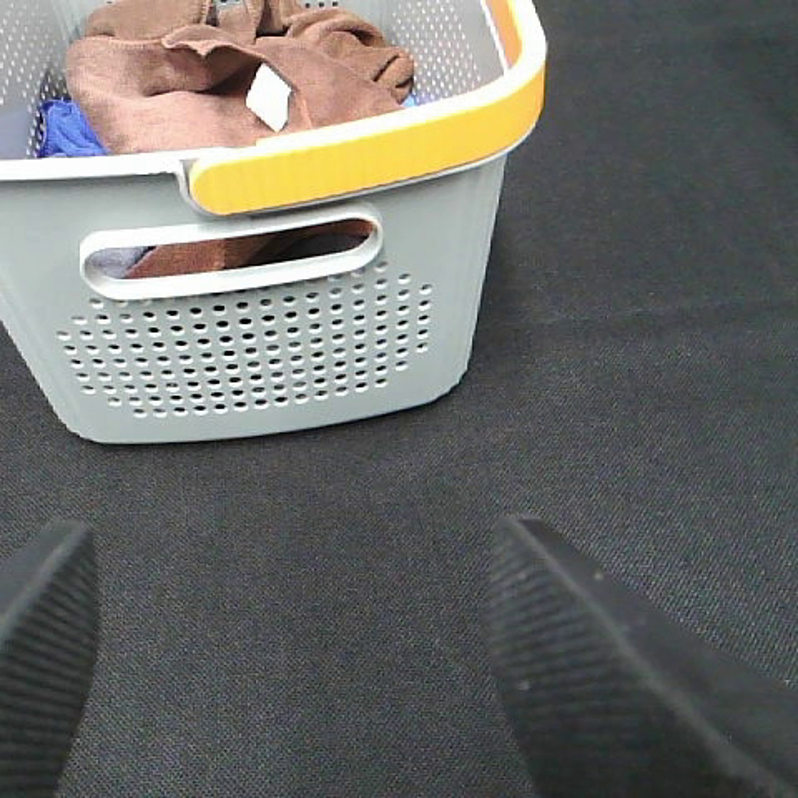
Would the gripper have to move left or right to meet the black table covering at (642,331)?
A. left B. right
B
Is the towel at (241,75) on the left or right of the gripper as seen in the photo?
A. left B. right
A
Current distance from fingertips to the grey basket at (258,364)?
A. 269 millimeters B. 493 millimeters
A
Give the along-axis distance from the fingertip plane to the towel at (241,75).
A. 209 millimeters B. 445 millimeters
B
